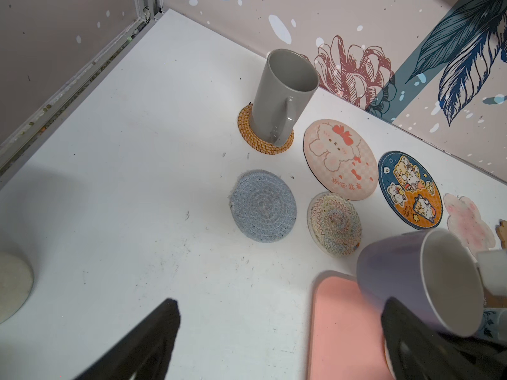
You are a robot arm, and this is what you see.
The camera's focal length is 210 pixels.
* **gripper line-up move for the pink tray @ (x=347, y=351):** 9.1 cm right, 22.8 cm down
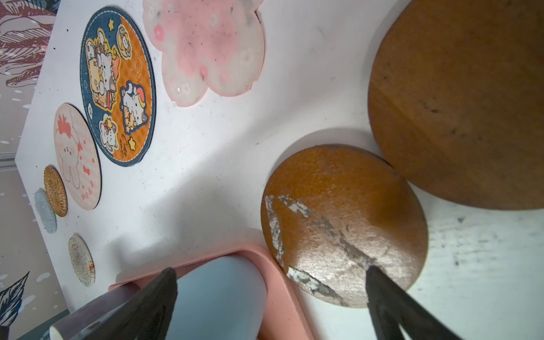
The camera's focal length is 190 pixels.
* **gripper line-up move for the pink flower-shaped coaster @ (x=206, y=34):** 5.7 cm left, 11.1 cm up
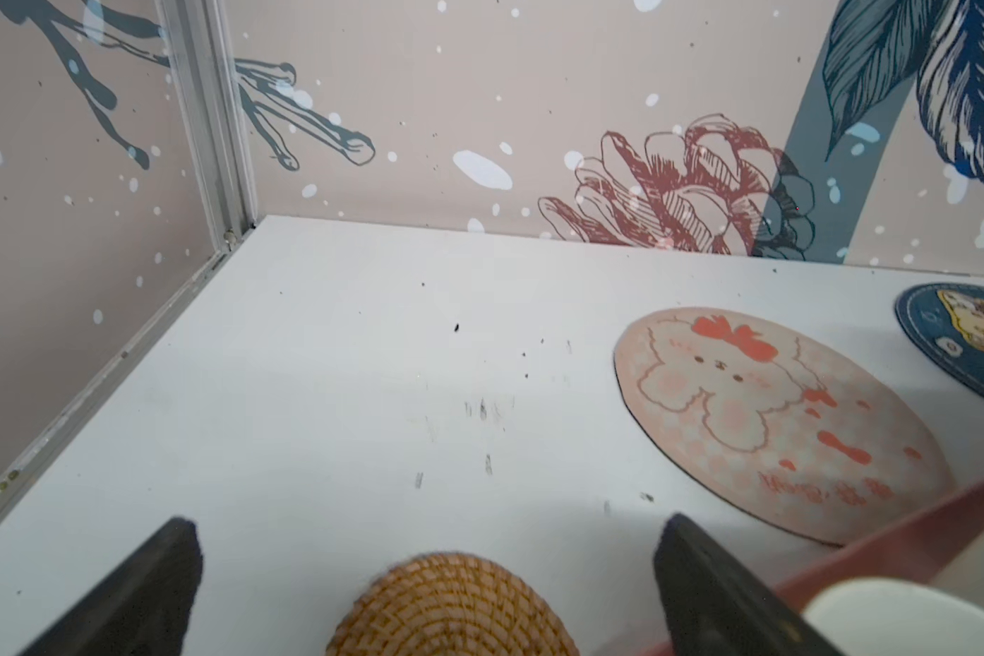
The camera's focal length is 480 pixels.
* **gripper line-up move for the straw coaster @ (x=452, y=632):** 1.2 cm right, 13.0 cm down
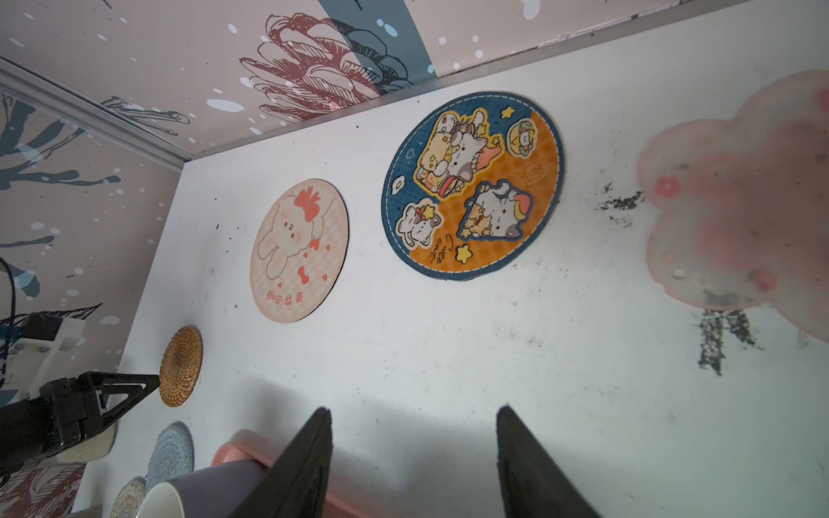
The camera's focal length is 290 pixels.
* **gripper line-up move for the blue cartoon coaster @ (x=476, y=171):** 5.9 cm right, 3.1 cm up
